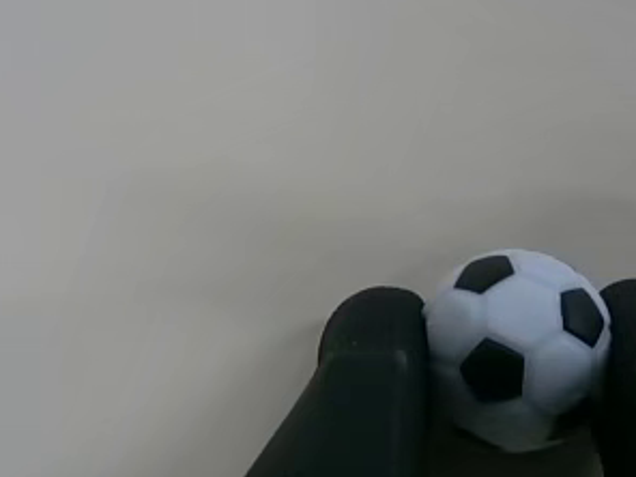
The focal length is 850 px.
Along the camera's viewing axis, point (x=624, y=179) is 5in out.
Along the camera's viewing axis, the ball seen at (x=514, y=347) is 3in out.
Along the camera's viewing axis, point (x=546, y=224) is 5in out.
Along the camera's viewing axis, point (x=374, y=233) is 5in out.
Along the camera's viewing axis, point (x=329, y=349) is 3in out.
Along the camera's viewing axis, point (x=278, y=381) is 4in out.
